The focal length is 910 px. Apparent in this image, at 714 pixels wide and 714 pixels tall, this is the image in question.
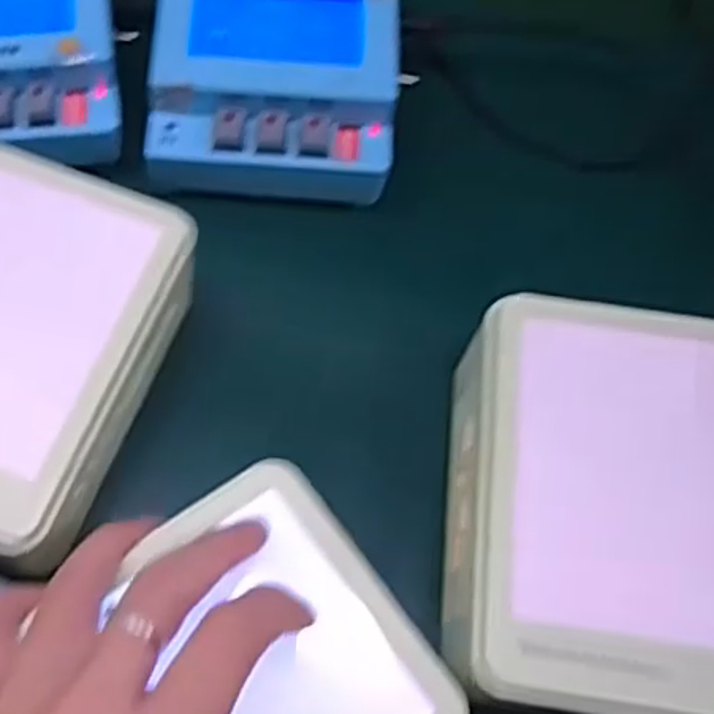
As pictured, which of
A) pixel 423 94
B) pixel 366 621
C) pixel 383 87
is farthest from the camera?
pixel 423 94

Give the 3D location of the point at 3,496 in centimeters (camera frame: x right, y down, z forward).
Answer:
(-11.5, 4.5, 28.0)

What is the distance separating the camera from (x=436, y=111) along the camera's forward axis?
443mm

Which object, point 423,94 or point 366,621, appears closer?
point 366,621

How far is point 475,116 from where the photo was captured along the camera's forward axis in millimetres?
440

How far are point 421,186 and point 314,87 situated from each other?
8.6cm

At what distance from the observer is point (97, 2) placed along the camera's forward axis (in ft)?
1.270

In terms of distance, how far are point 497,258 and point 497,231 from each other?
0.012 metres

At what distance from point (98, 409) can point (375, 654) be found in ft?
0.401

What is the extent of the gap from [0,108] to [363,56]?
6.06 inches

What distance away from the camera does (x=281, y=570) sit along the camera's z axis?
0.289 metres

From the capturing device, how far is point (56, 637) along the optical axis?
239 mm

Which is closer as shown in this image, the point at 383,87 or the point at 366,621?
the point at 366,621

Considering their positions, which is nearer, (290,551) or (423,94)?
(290,551)

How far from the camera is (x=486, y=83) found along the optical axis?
0.445 meters

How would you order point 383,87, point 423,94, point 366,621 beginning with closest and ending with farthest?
point 366,621 < point 383,87 < point 423,94

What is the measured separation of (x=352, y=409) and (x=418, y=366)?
3.8cm

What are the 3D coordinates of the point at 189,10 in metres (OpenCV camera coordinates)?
(-0.073, -0.148, 0.389)

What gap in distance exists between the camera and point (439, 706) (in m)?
0.276

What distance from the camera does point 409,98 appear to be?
0.443 metres

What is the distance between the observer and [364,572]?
0.292 metres

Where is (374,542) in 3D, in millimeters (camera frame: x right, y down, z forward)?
(7, 88, 436)
